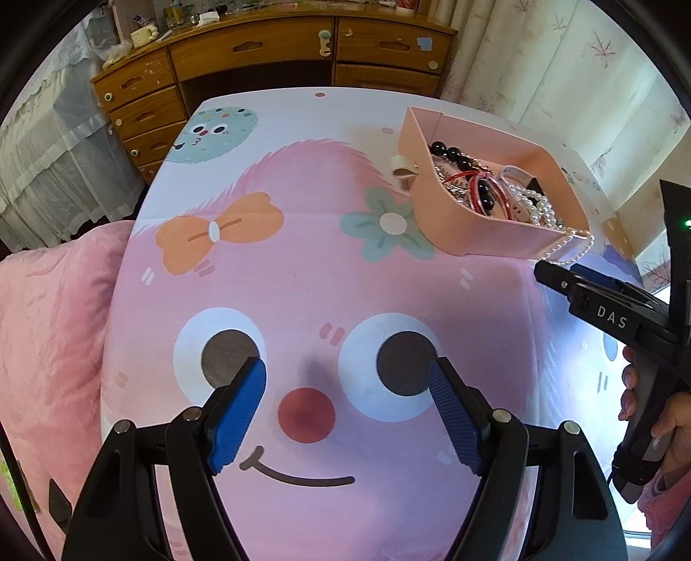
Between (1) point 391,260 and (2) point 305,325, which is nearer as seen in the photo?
(2) point 305,325

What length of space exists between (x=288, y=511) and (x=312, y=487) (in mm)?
24

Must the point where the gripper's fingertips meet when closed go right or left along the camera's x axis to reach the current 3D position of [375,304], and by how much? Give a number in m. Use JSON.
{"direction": "right", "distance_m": 0.020}

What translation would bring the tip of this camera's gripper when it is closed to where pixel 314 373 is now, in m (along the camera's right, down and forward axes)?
(-0.017, 0.013, 0.022)

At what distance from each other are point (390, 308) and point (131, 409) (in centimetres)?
19.9

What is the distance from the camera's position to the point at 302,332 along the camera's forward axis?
0.161 metres

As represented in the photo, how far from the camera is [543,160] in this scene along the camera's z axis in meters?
0.209

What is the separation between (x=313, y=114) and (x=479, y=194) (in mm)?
197

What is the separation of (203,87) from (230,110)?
2.051 feet

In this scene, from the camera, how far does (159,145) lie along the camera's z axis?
705 millimetres

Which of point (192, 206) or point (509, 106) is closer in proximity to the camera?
point (192, 206)

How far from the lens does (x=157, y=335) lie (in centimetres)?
15.2

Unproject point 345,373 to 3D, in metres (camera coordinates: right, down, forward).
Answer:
(0.001, 0.048, 0.154)

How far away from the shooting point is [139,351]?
5.77 inches

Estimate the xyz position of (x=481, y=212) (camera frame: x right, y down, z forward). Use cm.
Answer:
(10.3, -6.0, 17.5)

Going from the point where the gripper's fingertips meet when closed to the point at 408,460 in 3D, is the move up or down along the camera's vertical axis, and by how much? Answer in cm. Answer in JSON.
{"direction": "down", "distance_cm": 6.7}

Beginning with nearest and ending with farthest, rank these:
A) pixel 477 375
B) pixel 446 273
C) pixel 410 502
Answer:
pixel 410 502 → pixel 477 375 → pixel 446 273

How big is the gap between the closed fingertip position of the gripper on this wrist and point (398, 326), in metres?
0.052

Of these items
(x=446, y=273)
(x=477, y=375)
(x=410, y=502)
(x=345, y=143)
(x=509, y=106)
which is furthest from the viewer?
(x=509, y=106)

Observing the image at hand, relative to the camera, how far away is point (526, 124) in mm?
331

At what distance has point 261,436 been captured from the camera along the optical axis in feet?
0.446

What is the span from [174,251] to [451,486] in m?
0.261

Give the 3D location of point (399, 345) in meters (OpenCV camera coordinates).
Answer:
(0.034, 0.033, 0.162)

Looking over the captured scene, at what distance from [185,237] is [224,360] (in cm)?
10.5

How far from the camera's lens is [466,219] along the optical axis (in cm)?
15.2

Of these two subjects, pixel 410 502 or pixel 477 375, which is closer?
pixel 410 502

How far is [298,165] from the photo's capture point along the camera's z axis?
0.701ft
